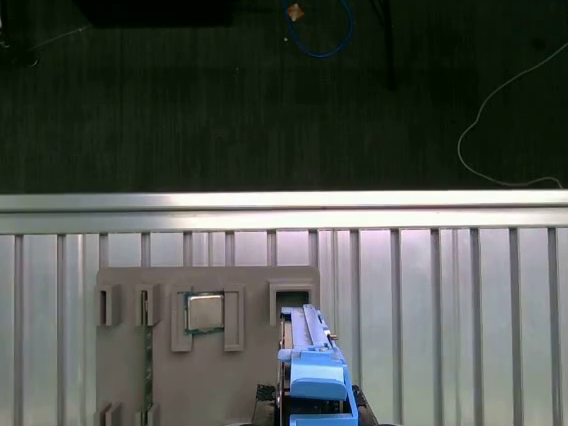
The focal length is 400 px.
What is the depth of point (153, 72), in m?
1.187
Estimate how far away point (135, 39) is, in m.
1.187
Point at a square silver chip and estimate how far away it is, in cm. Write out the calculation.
Pixel: (204, 308)
Endpoints: (186, 313), (223, 313)
Size in pixels = 223 − 186 = 37 px
Actual size ≈ 3.3 cm
Distance = focal length × actual size / size in pixels = 400 × 3.3 / 37 = 35.7 cm
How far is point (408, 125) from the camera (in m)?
1.212
